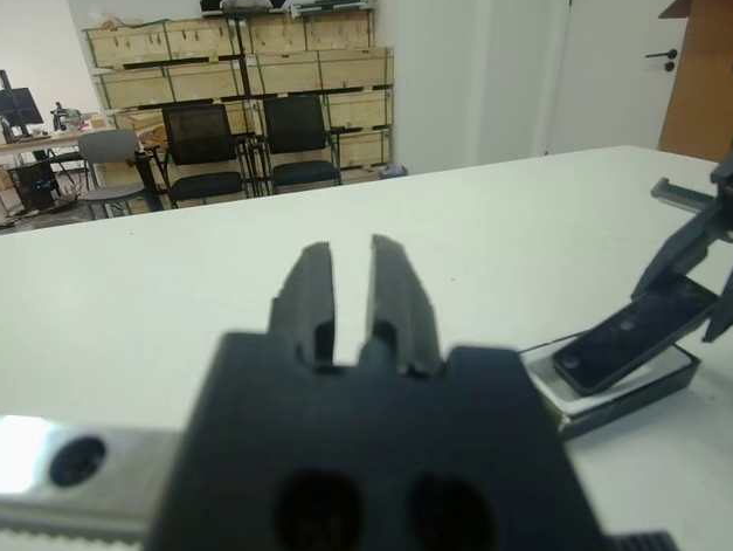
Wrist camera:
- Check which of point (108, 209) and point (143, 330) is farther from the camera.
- Point (108, 209)
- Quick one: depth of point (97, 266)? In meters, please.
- Approximately 0.41 m
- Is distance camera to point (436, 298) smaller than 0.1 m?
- No
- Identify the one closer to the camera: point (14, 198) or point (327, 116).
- Point (327, 116)
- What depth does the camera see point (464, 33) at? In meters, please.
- Approximately 2.25 m
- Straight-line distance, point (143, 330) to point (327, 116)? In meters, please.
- Approximately 2.55 m
